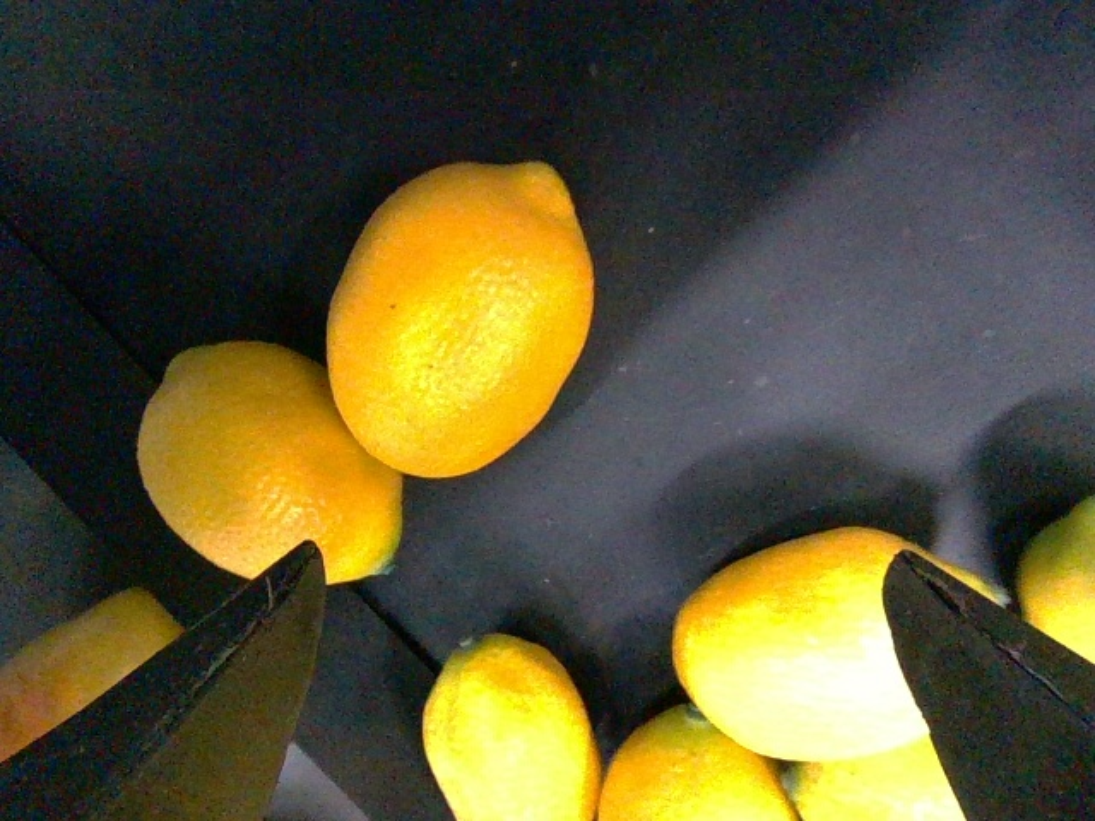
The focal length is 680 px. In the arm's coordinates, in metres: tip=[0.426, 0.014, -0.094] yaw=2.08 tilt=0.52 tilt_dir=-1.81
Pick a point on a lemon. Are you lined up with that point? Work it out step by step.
Lemon: at (510, 751)
Spot straight below the gripper: (717, 434)
Error right in the image ≈ -0.050 m
Error up in the image ≈ -0.097 m
Image right, in the arm's axes = (cos(yaw), sin(yaw)) = (cos(2.08), sin(2.08)) = (-0.487, 0.873)
Image up, in the arm's axes = (-sin(yaw), cos(yaw)) = (-0.873, -0.487)
Move = error right × image right + error up × image up = -0.050 × (-0.487, 0.873) + (-0.097) × (-0.873, -0.487) = (0.109, 0.004) m
New position = tip + move = (0.426, 0.014) + (0.109, 0.004) = (0.535, 0.018) m
Length of the move = √(0.109² + 0.004²) = 0.109 m
Lined up (within 0.02 m)? 0.109 ≥ 0.02, so no
